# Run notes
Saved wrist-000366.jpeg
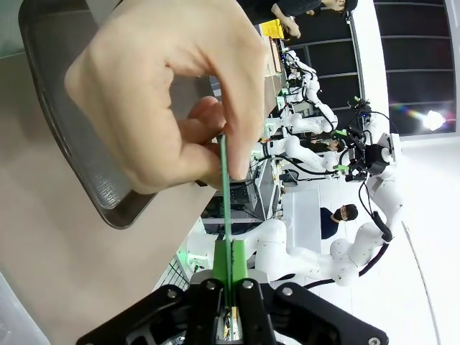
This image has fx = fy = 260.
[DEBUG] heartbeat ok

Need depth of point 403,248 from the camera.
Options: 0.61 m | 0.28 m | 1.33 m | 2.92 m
2.92 m
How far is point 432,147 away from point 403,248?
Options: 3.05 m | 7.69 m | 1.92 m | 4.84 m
3.05 m
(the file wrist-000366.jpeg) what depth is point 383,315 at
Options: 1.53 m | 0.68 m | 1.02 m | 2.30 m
2.30 m
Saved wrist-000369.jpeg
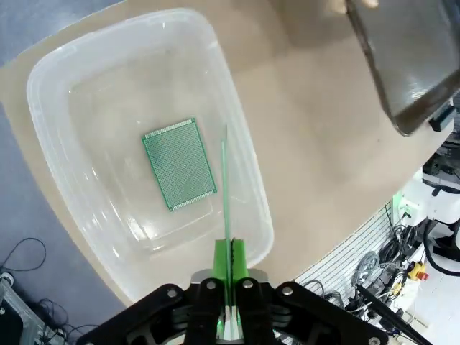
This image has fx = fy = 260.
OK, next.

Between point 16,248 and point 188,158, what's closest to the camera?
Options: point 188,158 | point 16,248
point 188,158
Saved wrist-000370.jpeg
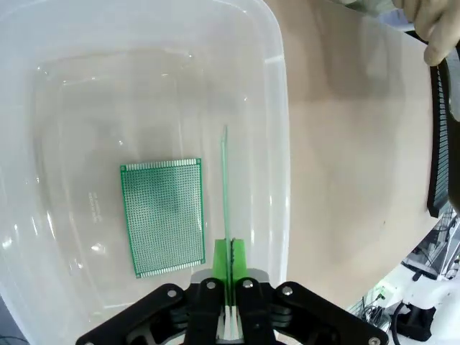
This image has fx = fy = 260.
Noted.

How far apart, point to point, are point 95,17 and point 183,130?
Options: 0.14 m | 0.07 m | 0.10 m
0.14 m
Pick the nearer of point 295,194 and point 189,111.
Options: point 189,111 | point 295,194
point 189,111
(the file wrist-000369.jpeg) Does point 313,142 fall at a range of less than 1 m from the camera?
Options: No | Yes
Yes
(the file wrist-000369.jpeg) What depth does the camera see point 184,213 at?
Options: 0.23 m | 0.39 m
0.39 m
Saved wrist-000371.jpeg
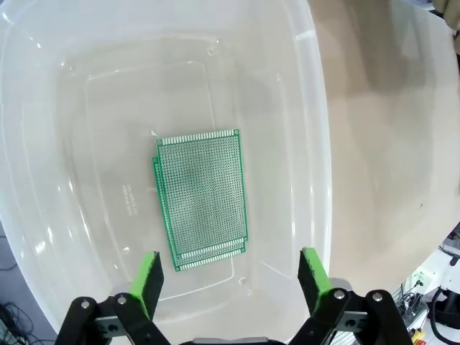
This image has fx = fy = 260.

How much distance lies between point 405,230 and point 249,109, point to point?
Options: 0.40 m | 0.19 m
0.40 m
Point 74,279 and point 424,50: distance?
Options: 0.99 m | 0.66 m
0.66 m
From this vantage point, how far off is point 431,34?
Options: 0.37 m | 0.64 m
0.37 m
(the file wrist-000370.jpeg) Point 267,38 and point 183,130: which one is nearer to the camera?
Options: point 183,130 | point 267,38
point 267,38
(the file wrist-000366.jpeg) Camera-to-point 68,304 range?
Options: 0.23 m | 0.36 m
0.36 m
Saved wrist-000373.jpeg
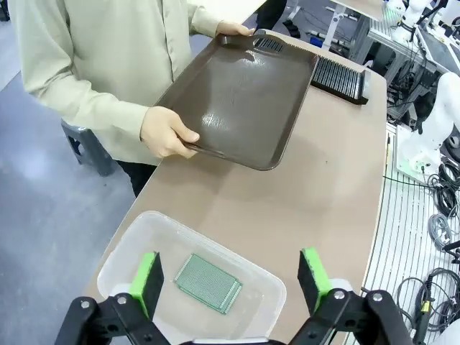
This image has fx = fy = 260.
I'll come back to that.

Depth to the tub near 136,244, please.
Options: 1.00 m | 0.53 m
0.53 m
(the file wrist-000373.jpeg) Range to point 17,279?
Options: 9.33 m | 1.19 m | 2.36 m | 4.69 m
1.19 m
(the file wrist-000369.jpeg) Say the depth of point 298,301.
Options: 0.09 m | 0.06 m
0.09 m
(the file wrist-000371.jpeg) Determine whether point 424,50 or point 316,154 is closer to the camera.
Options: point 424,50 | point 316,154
point 316,154
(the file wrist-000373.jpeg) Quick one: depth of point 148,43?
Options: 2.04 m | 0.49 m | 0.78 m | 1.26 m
0.49 m
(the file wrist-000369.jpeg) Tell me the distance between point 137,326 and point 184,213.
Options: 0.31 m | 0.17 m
0.31 m
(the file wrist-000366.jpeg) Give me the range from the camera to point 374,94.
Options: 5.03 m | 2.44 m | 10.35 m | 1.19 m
5.03 m
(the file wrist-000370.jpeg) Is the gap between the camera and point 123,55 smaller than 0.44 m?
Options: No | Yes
Yes
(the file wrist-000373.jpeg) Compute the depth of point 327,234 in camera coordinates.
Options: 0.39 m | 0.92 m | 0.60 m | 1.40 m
0.60 m
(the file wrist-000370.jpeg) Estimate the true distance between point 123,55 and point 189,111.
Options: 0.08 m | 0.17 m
0.08 m
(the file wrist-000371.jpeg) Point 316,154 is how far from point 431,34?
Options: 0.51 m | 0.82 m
0.51 m
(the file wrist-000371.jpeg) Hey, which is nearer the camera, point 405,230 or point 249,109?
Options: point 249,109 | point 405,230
point 249,109
